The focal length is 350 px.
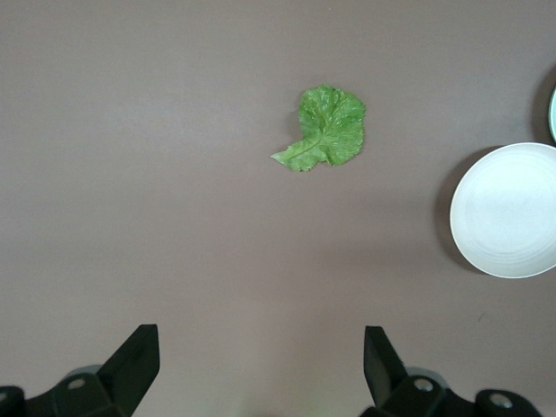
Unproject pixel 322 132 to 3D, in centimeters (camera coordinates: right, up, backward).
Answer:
(7.3, 12.5, -57.7)

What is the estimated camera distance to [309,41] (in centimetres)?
56.7

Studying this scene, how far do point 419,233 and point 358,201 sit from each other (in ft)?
0.402

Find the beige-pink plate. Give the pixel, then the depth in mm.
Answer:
(514,210), 579 mm

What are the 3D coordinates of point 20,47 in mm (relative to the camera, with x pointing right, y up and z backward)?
(-434, 272, -596)

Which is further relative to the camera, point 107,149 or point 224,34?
point 107,149

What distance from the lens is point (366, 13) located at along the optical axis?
1.821 ft

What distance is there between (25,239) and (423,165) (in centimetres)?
72.9

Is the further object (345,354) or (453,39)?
(345,354)

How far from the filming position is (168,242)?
24.92 inches

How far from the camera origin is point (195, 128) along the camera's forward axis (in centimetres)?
59.9

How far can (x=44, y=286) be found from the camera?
0.661 m

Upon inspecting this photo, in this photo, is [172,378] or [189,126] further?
[172,378]

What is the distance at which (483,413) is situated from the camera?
91 millimetres

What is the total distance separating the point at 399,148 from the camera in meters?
0.584

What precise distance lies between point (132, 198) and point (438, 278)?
563 mm

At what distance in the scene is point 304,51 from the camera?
57.0cm

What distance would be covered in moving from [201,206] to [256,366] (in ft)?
1.054
